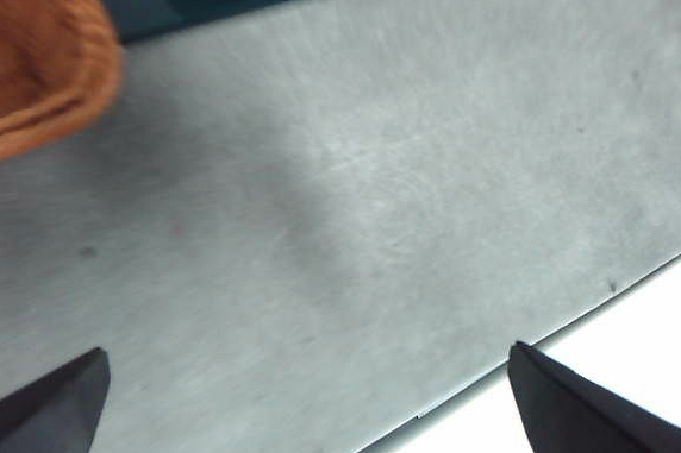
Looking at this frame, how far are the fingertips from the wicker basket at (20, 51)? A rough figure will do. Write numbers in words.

nine inches

